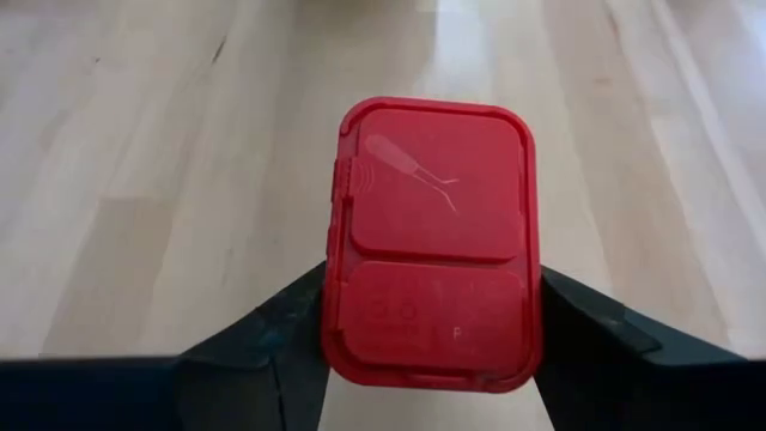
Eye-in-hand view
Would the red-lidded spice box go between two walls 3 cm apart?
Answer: no
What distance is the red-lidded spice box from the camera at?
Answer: approximately 8.2 cm
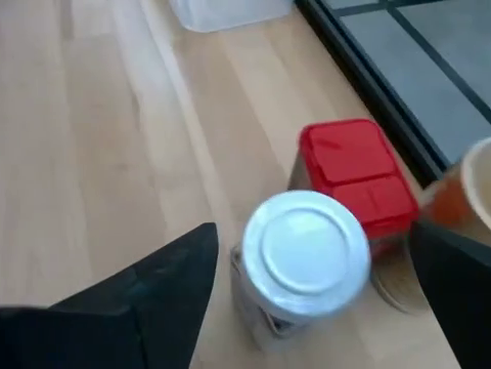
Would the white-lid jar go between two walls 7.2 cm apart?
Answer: yes
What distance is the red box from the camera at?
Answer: approximately 15.6 cm
